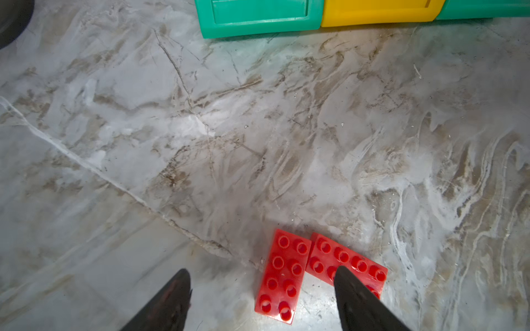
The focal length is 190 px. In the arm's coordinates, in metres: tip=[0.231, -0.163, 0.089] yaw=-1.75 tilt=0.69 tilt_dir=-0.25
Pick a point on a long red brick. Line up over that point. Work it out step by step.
Long red brick: pixel (282, 276)
Where the gripper would land: (257, 249)
Offset right in the image ≈ 0.020 m
Offset up in the image ≈ -0.018 m
Image right, in the arm's axes = (cos(yaw), sin(yaw)) = (cos(-1.75), sin(-1.75)) = (-0.178, -0.984)
Image up, in the arm's axes = (-sin(yaw), cos(yaw)) = (0.984, -0.178)
Move = offset right × image right + offset up × image up = 0.020 × (-0.178, -0.984) + (-0.018) × (0.984, -0.178) = (-0.021, -0.016) m
Goal = tip + move = (0.231, -0.163) + (-0.021, -0.016) = (0.210, -0.179) m
Distance to move = √((-0.021)² + (-0.016)²) = 0.026 m
Already lined up (within 0.02 m)? 0.026 ≥ 0.02, so no
